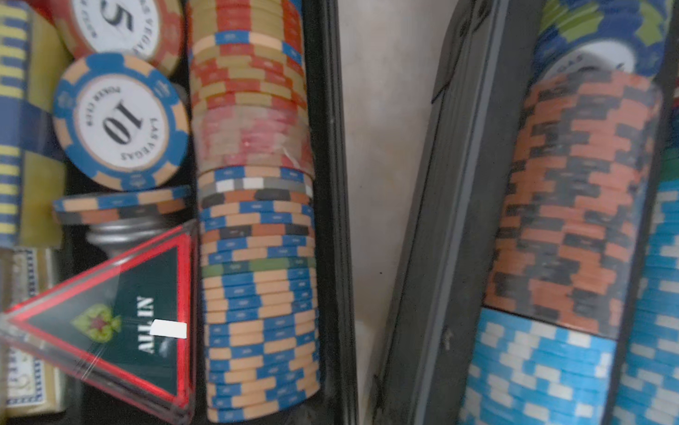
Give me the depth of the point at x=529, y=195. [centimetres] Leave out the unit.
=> 9.3
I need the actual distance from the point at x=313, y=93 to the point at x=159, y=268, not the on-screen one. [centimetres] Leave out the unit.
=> 7.9
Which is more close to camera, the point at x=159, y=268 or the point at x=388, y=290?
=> point at x=159, y=268
